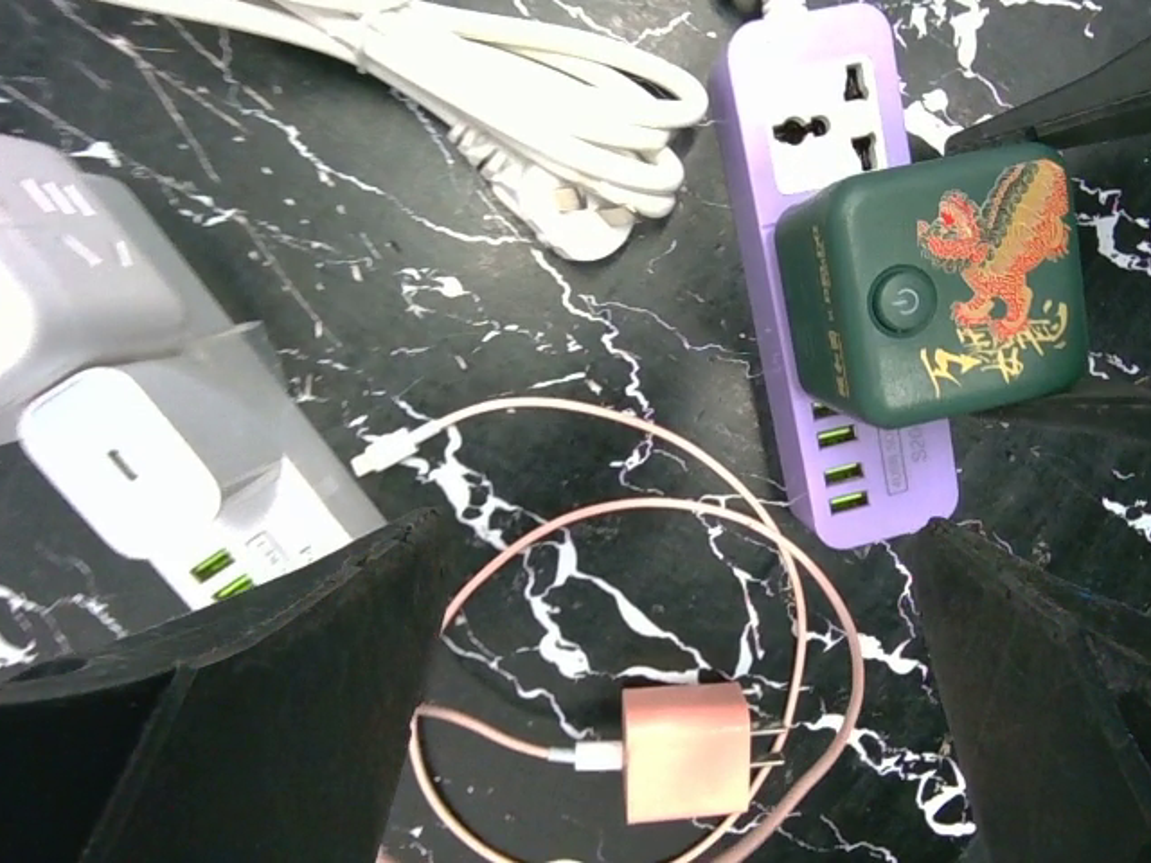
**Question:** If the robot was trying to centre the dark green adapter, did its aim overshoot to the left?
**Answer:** yes

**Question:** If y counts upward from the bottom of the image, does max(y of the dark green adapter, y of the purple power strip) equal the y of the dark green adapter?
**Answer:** yes

